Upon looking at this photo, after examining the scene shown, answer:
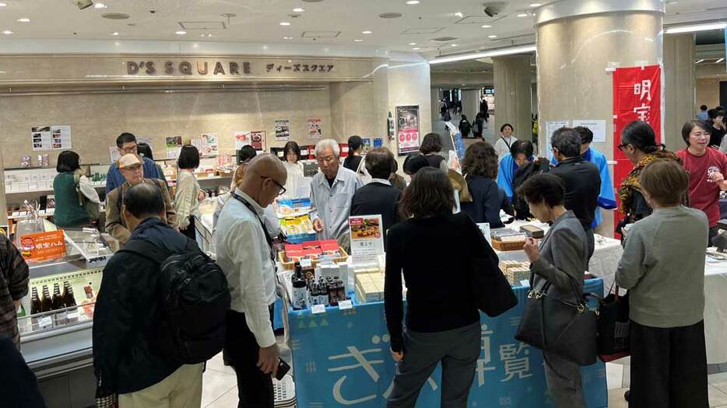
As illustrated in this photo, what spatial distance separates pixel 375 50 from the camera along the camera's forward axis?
11.8 m

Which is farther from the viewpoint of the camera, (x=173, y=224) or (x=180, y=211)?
(x=180, y=211)

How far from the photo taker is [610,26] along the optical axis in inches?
290

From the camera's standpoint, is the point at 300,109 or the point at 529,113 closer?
the point at 300,109

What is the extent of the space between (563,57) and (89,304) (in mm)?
6588

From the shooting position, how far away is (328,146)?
497 centimetres

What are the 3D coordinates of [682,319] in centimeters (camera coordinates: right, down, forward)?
(157, 57, 287)

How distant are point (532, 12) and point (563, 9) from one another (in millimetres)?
982

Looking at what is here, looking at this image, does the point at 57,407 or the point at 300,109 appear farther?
the point at 300,109

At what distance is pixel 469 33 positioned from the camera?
1070cm

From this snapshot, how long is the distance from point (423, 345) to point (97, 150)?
850 cm

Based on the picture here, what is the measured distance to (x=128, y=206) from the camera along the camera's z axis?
2.51 m

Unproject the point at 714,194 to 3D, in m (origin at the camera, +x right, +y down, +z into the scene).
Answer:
(2.86, -0.08, 4.75)

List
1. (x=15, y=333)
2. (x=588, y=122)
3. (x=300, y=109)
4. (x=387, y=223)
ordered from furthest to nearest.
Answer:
(x=300, y=109) → (x=588, y=122) → (x=387, y=223) → (x=15, y=333)

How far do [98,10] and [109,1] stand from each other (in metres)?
0.51

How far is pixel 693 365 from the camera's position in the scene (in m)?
2.92

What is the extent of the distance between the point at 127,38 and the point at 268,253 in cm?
733

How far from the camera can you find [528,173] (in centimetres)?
575

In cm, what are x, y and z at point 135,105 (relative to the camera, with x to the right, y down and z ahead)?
(-394, -171, 1009)

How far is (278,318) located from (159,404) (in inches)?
95.9

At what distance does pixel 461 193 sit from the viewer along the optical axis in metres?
4.64

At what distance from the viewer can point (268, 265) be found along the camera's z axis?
2879mm

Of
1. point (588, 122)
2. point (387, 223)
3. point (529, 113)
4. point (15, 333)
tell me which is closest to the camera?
point (15, 333)
